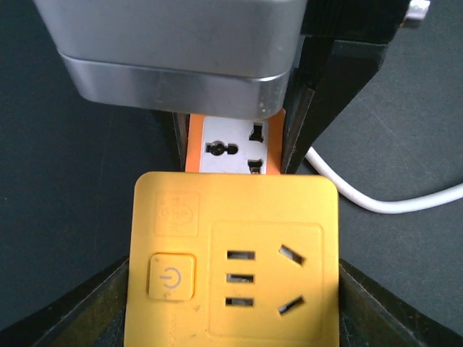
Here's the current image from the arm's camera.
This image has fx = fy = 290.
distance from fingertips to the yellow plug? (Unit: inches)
0.7 inches.
